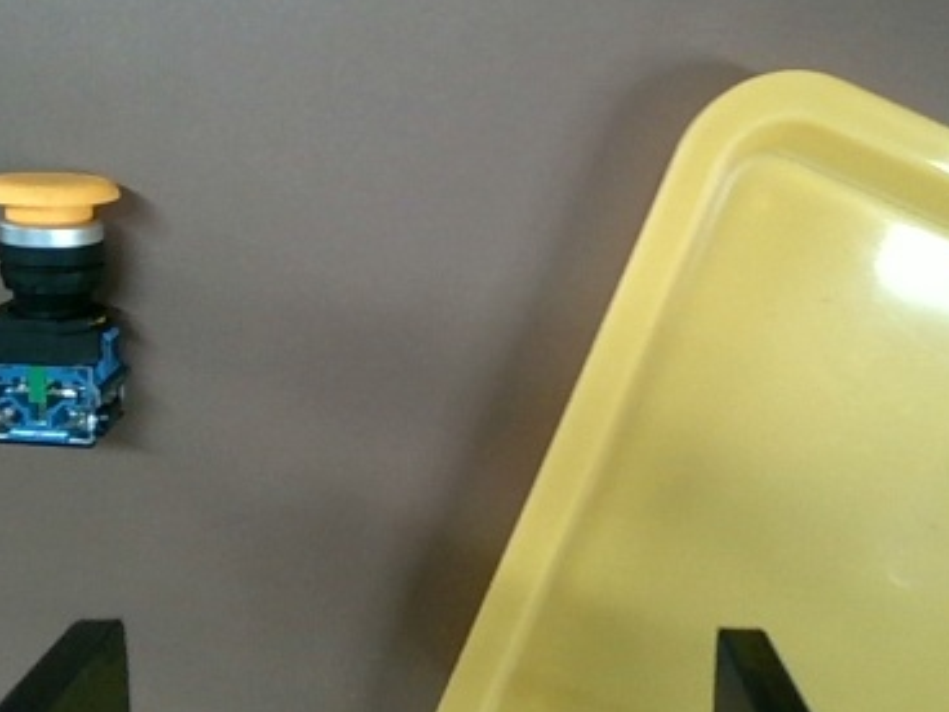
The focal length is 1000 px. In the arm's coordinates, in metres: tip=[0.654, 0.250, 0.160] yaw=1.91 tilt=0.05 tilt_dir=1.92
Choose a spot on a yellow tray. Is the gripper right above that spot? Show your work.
Yellow tray: at (906, 512)
Spot straight below the gripper: (435, 412)
Error right in the picture: about 0.158 m
Error up in the picture: about -0.038 m
Picture right, in the arm's axes = (cos(yaw), sin(yaw)) = (cos(1.91), sin(1.91)) = (-0.333, 0.943)
Picture up, in the arm's axes = (-sin(yaw), cos(yaw)) = (-0.943, -0.333)
Move = error right * picture right + error up * picture up = 0.158 * (-0.333, 0.943) + (-0.038) * (-0.943, -0.333) = (-0.017, 0.162) m
Goal = tip + move = (0.654, 0.250) + (-0.017, 0.162) = (0.637, 0.412) m
Length of the move = sqrt((-0.017)^2 + 0.162^2) = 0.163 m
Lined up (within 0.02 m)? 0.163 >= 0.02, so no
